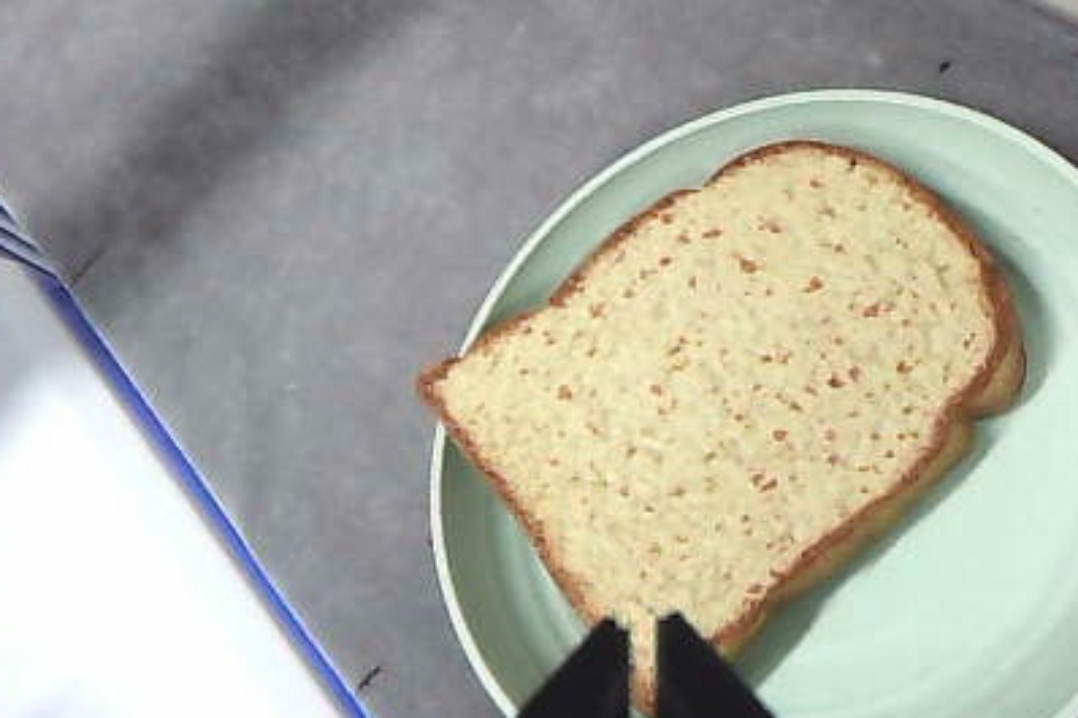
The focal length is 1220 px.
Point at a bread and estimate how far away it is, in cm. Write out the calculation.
Location: (773, 356)
Edge pixels: (537, 544), (964, 228)
Size in pixels = √((964 − 537)² + (544 − 228)²) = 531 px
Actual size ≈ 13.7 cm
Distance from the camera = focal length × actual size / size in pixels = 1220 × 13.7 / 531 = 31.5 cm
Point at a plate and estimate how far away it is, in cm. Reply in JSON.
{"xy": [924, 673], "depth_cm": 29.7}
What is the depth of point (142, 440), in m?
0.434
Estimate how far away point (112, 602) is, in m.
0.411
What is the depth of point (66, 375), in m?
0.462
